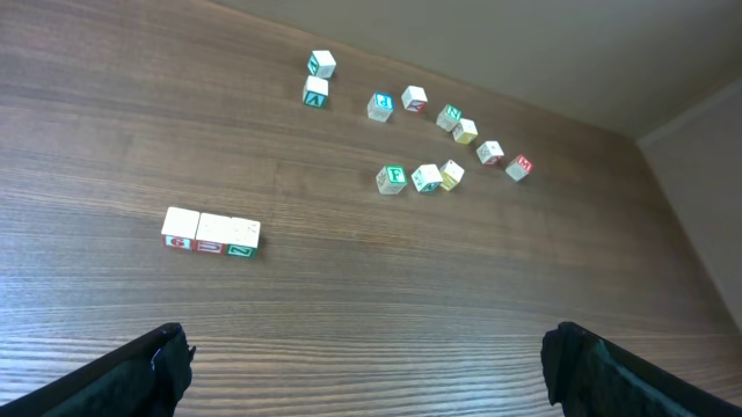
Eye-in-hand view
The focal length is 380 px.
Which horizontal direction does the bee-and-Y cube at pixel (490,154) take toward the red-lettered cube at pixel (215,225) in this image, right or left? left
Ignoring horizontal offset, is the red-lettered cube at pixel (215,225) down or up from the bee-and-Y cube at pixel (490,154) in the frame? down
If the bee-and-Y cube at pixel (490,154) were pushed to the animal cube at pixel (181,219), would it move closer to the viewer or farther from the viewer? closer
